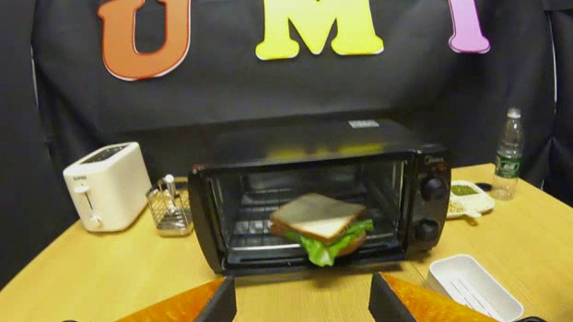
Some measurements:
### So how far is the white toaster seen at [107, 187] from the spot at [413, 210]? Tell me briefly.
About 50.8 centimeters apart.

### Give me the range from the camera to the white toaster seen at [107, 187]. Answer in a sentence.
It's roughly 47.1 centimeters from the lens.

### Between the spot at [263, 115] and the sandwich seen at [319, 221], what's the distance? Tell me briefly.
Roughly 40.9 centimeters in a straight line.

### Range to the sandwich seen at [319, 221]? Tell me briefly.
Depth: 36.4 centimeters.

